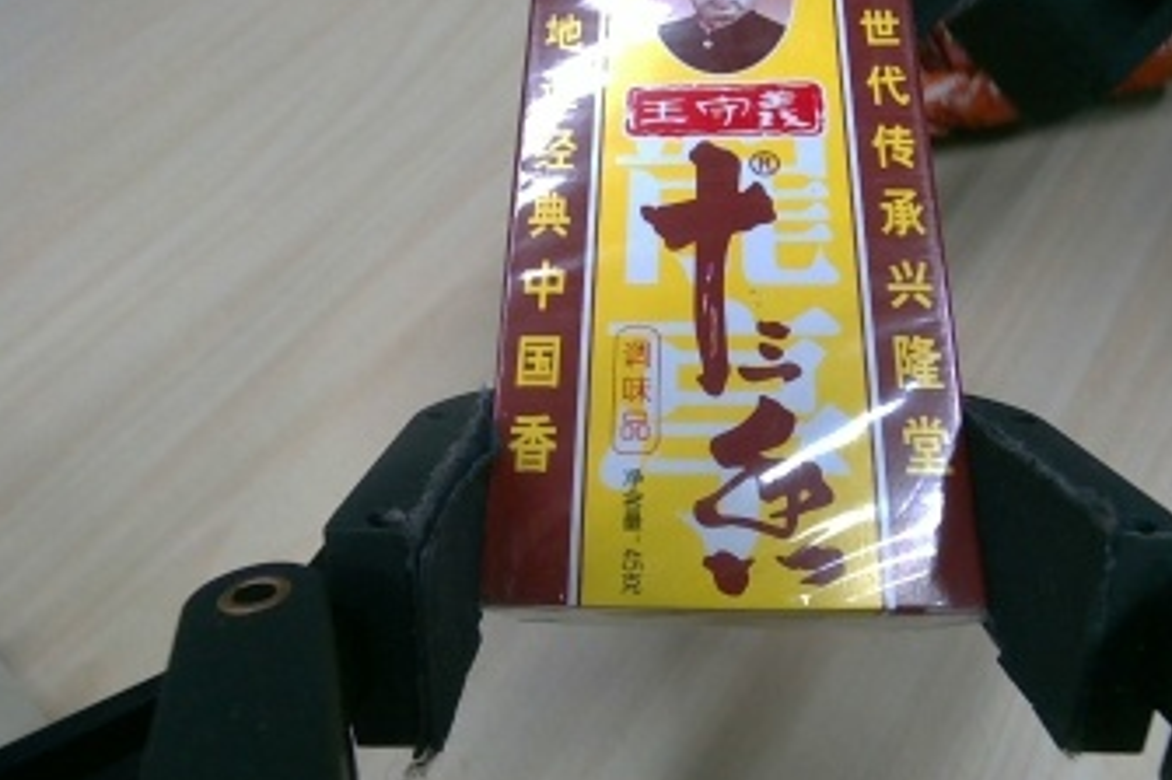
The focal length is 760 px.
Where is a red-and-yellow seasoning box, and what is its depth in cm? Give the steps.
Pixel: (732, 470)
Opposite edges: (505, 297), (946, 297)
Apparent size = 946 - 505 = 441 px
Real size ~ 5.1 cm
Distance = focal length * real size / apparent size = 760 * 5.1 / 441 = 8.8 cm
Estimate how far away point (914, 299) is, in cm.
8.6
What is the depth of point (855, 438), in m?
0.082
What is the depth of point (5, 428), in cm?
21.6
